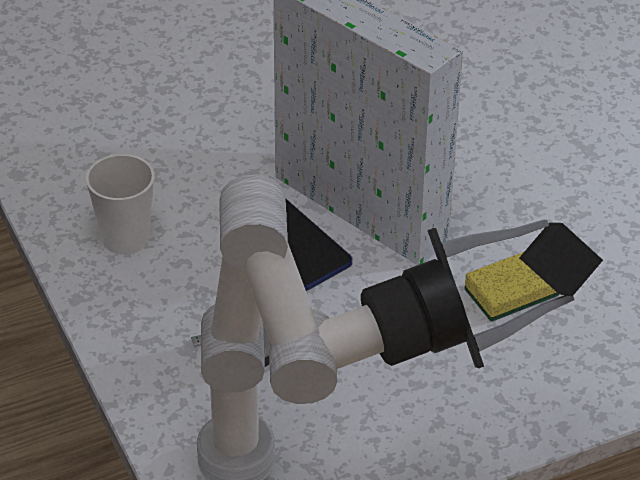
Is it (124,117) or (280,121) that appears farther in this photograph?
(124,117)

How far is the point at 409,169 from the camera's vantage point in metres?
2.066

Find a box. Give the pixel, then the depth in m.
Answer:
(367,118), 2.070 m

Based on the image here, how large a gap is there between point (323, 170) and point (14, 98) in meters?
0.426

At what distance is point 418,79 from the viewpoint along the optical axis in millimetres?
1975

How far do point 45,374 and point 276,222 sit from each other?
4.034 ft

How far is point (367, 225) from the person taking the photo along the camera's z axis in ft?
7.136

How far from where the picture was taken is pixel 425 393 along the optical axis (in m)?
2.014

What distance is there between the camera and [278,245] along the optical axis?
5.555 ft

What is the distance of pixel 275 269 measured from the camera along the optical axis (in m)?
1.700

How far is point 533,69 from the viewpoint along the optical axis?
7.878 feet

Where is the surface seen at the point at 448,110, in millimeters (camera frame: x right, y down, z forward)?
(135, -136, 2025)

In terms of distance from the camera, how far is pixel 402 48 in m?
1.987

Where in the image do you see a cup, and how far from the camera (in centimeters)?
[122,201], 208.8 centimeters

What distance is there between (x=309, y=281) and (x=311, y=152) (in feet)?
0.508

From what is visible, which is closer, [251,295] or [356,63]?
[251,295]

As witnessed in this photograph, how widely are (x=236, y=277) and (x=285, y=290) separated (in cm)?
5.6

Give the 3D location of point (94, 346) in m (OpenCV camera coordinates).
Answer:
(-0.241, 0.114, 2.058)

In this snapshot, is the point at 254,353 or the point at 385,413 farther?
the point at 385,413
